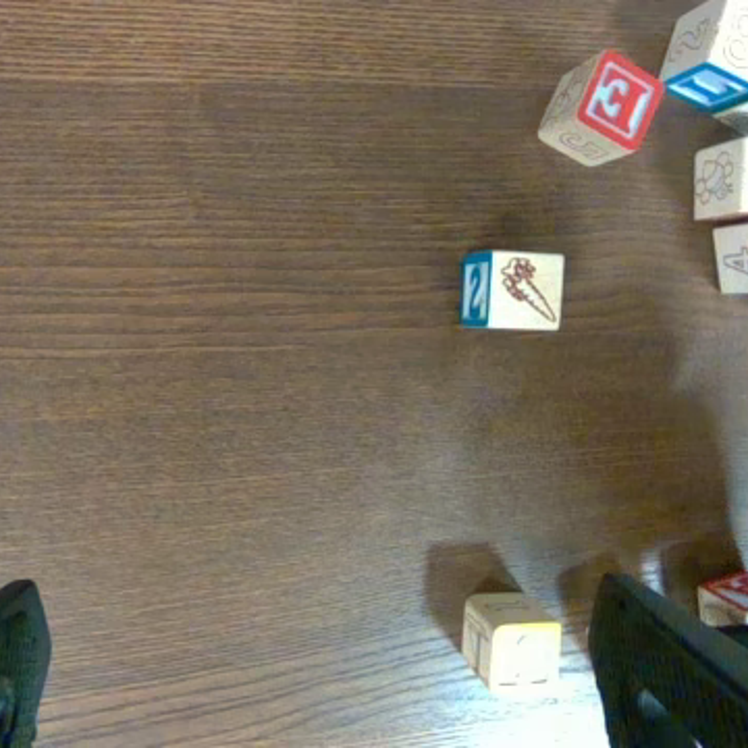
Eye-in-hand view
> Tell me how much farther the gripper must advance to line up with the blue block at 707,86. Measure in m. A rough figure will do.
roughly 0.24 metres
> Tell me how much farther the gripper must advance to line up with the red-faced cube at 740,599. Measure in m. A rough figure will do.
roughly 0.16 metres
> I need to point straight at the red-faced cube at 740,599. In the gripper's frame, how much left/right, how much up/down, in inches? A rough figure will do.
right: 8 inches / down: 6 inches
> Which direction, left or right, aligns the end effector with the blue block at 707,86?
right
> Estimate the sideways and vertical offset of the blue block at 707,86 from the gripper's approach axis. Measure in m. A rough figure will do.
right: 0.16 metres / up: 0.06 metres
